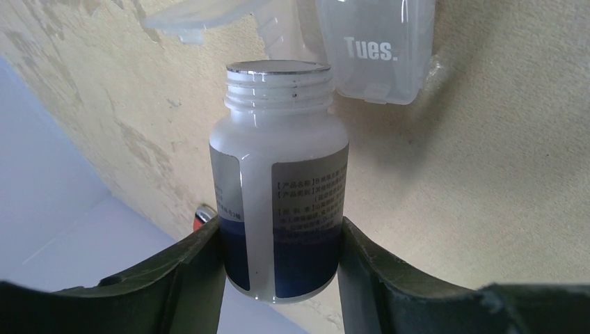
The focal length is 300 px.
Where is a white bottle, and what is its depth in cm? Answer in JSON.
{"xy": [279, 140], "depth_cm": 8.9}
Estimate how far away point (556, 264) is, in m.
0.139
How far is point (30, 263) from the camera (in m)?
0.609
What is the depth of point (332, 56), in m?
0.120
